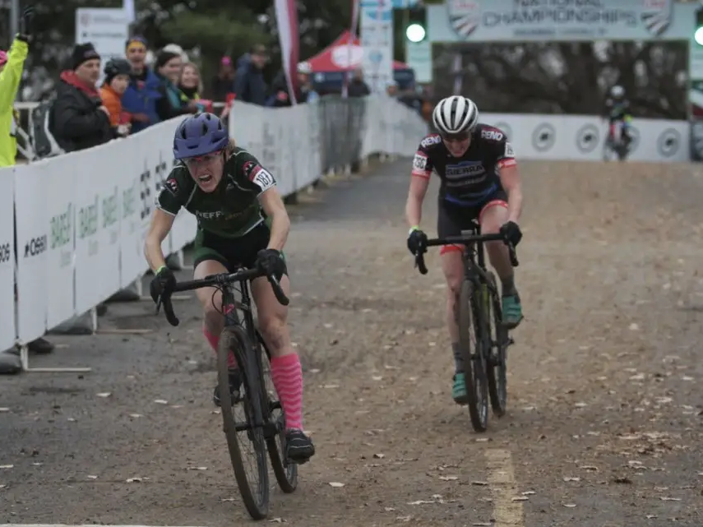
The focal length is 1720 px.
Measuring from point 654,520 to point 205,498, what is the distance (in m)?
2.03

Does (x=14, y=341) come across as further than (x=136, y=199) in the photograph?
No

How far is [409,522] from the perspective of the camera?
23.9ft

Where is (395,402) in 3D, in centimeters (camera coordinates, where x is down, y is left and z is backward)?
(86, -28, -1069)

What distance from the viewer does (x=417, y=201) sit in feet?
32.7

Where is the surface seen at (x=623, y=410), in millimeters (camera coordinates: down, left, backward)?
(875, -1617, -10248)

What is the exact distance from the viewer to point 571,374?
38.3 feet

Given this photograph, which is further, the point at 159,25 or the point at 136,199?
the point at 159,25

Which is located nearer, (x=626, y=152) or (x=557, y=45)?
(x=626, y=152)

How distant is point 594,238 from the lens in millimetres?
21021

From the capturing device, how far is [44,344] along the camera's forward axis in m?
12.8

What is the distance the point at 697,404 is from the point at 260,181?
156 inches

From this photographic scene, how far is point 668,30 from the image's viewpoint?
161 feet

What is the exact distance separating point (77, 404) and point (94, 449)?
5.16ft

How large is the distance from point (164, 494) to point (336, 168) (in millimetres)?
24146

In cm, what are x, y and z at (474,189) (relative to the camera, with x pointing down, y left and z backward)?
(-43, -71, -1000)

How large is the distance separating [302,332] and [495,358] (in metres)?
4.04

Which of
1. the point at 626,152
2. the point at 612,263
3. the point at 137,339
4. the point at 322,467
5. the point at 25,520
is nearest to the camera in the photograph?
the point at 25,520

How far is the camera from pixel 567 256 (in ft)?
61.6

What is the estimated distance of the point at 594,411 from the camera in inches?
403

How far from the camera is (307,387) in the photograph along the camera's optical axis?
37.2ft

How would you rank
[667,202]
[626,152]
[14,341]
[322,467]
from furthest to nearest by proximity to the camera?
[626,152], [667,202], [14,341], [322,467]

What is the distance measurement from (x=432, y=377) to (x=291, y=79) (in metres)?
13.2
